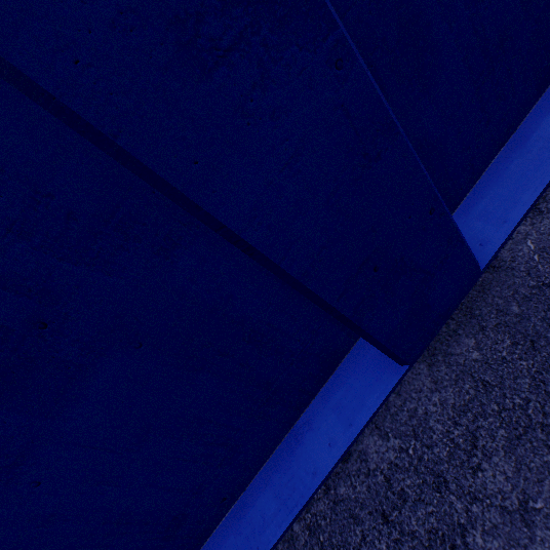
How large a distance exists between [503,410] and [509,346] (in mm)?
423

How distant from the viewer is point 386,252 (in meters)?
1.92

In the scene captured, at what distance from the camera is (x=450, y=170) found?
2.67 meters

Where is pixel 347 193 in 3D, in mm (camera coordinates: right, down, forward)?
(359, -404, 1622)

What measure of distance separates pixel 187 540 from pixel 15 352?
7.58ft

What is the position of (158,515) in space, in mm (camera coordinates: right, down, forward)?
(-903, 1867, 2559)

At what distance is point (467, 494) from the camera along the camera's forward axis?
1.99 meters

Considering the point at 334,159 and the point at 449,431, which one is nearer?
the point at 334,159

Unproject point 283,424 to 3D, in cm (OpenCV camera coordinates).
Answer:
(8, 130, 287)

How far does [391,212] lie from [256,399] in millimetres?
1728

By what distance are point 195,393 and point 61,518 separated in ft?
3.75

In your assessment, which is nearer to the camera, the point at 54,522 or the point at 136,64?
the point at 136,64

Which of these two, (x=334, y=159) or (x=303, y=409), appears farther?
(x=303, y=409)

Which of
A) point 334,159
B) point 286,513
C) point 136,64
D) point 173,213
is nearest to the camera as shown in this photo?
point 136,64

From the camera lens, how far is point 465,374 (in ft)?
7.54

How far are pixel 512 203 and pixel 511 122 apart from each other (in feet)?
2.57

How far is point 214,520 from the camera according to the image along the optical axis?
9.59 feet

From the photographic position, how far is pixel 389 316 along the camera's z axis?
7.13ft

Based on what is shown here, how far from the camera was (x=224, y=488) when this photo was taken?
2818 mm

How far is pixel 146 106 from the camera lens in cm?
109

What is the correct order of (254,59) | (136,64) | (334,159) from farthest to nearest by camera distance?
(334,159) → (254,59) → (136,64)

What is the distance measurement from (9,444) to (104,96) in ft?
6.28

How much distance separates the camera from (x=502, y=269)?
8.08ft
